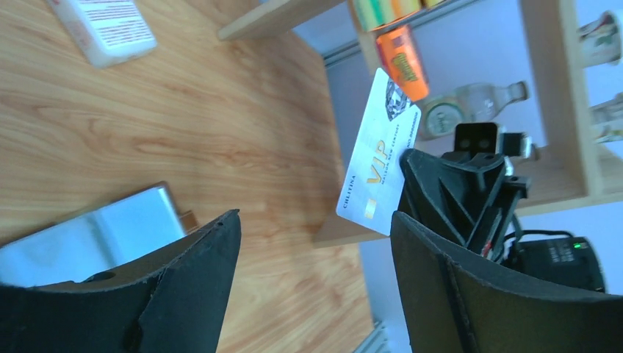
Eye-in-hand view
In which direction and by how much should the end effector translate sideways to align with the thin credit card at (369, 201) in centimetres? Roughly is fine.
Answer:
3 centimeters to the right.
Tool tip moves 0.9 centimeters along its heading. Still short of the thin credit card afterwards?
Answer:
Yes.
